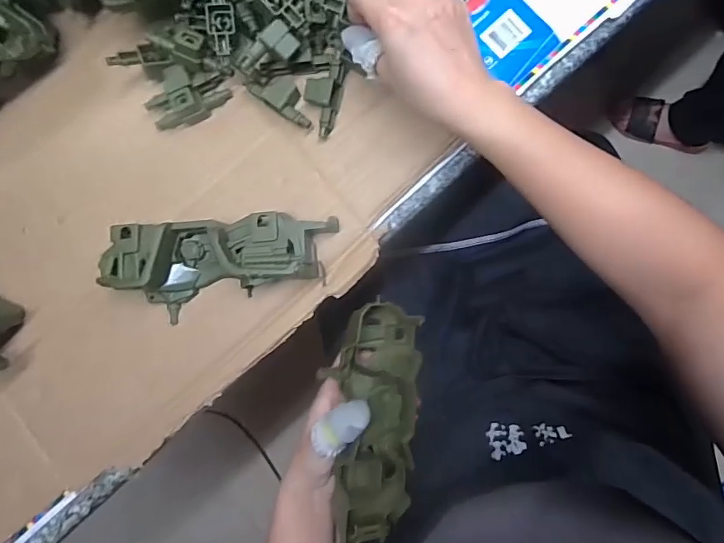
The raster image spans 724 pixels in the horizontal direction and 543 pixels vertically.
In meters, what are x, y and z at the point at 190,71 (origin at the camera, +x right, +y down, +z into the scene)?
(-0.144, -0.170, 0.384)

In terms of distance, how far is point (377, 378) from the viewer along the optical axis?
36.3cm

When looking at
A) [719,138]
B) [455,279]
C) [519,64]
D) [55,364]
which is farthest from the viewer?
[719,138]

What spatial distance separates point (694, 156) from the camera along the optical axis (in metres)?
0.959

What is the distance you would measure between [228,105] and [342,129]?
102 mm

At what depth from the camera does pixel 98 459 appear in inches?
15.80

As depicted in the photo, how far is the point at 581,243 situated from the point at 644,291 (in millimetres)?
51

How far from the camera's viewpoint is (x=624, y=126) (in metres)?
0.979

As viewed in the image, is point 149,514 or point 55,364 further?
point 149,514

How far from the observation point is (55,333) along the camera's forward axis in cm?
41.3

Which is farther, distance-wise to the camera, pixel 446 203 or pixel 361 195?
pixel 446 203

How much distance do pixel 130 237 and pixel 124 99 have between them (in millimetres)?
130

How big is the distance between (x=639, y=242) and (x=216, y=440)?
1.380m

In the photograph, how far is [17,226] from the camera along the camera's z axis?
416 mm

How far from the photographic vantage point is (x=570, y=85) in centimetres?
98.3

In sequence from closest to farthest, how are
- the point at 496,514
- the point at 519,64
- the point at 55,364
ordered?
the point at 496,514 → the point at 519,64 → the point at 55,364

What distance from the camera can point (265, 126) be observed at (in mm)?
379

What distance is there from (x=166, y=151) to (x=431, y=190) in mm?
235

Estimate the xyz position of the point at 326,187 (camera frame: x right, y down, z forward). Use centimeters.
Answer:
(-2.9, -7.0, 37.2)

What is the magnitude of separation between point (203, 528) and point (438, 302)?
1265 mm

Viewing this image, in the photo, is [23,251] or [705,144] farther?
[705,144]

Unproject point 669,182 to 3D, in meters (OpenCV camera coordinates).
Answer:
(0.740, -0.214, 1.009)

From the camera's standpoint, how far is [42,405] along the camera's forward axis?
411 millimetres
